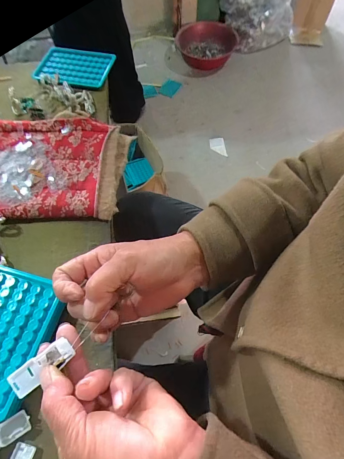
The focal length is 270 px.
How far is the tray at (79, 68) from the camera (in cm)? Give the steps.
Edges: (39, 63), (109, 73)
Physical size ≈ 13.0 cm
Size in pixels = √((109 − 39)² + (73 − 63)²) = 71 px
Depth = focal length × physical size / size in pixels = 270 × 13.0 / 71 = 49.4 cm
